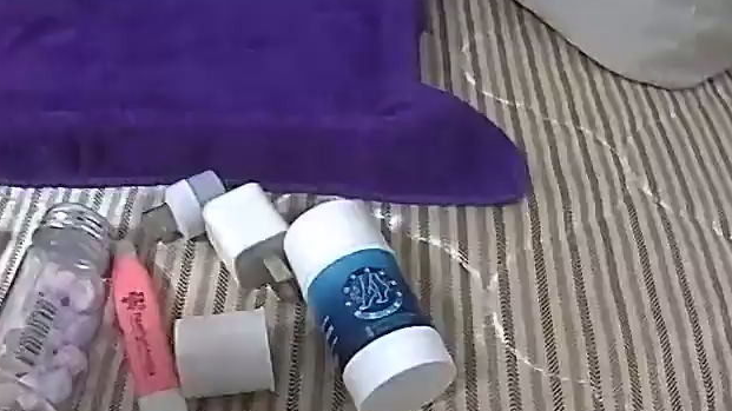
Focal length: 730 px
Measured side to side, is the blue-labelled white bottle larger than 5.7 centimeters? no
Need the farther of the pink highlighter and the blue-labelled white bottle from the camera. The pink highlighter, it's more distant.
how big is the blue-labelled white bottle lengthwise
Roughly is fine. I'd put the blue-labelled white bottle at 8 centimeters.
